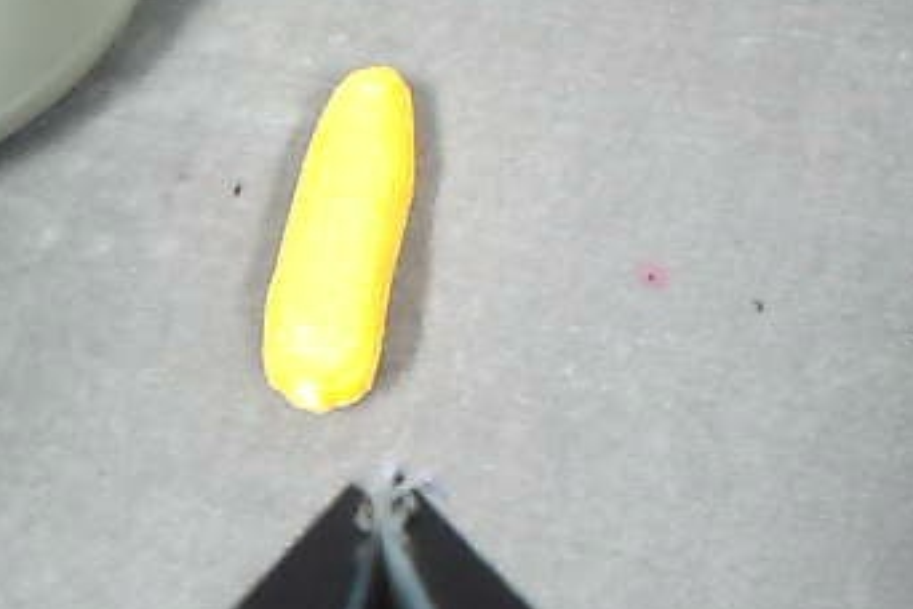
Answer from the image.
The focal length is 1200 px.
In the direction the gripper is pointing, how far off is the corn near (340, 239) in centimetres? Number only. 26.8
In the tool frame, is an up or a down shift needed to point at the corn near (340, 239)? down
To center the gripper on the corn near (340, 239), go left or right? left
